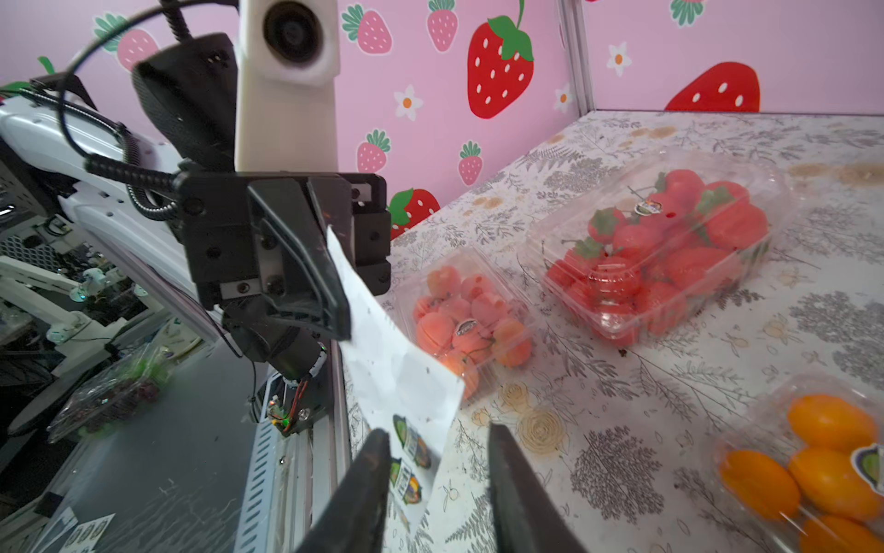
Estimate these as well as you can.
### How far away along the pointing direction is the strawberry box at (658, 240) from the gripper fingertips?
20.8 cm

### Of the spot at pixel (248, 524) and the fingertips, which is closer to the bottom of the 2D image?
The spot at pixel (248, 524)

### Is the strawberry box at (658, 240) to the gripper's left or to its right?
Right

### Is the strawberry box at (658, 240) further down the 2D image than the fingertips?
No

